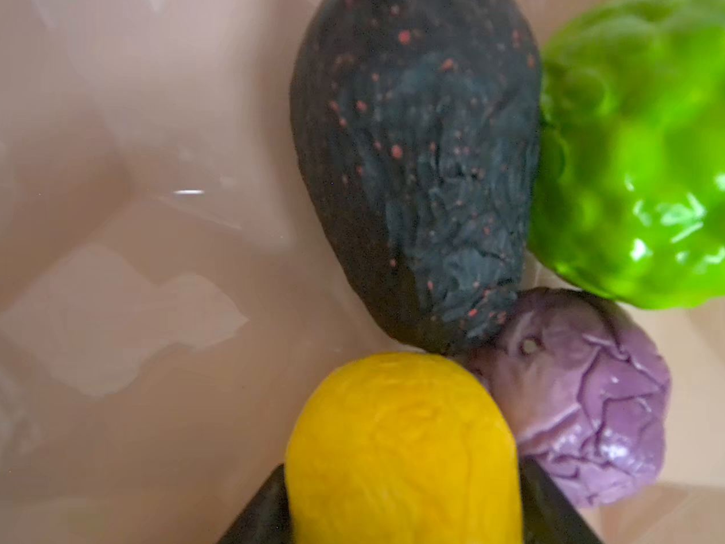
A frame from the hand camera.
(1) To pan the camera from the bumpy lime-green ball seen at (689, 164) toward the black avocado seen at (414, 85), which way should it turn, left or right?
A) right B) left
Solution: B)
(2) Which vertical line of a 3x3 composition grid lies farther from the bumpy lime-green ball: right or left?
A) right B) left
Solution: B)
